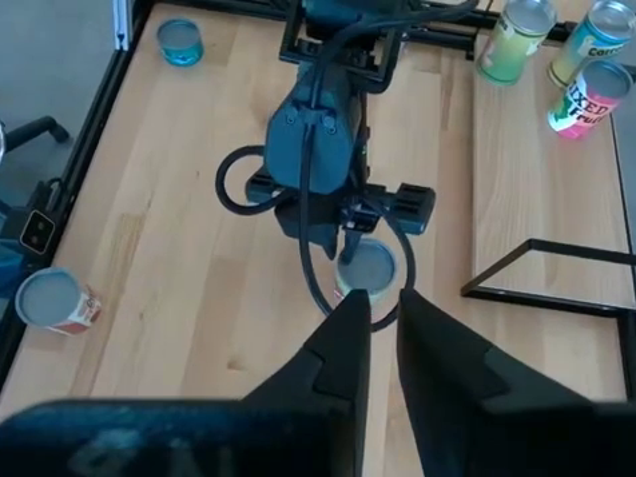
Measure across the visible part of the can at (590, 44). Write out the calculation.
Real size: about 5.8 cm
Endpoints: (573, 31), (608, 58)
Apparent size = sqrt((608 - 573)^2 + (58 - 31)^2) = 44 px
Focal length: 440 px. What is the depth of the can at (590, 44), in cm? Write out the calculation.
Distance from the camera = focal length * real size / apparent size = 440 * 5.8 / 44 = 58.0 cm
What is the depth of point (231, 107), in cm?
63.2
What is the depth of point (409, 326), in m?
0.089
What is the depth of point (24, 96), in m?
1.578
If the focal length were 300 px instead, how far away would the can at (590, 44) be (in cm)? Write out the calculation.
Distance from the camera = focal length * real size / apparent size = 300 * 5.8 / 44 = 39.5 cm
